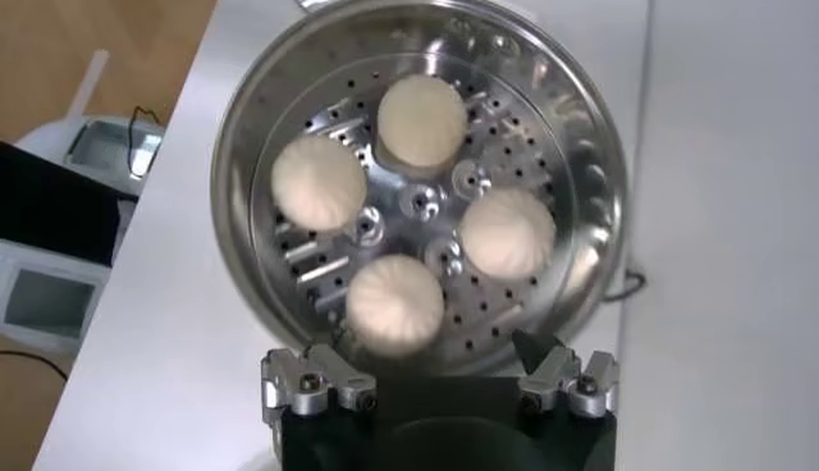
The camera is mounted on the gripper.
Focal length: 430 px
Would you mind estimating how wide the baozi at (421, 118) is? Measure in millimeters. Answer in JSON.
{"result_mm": 73}

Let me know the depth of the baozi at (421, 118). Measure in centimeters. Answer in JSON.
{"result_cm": 34.1}

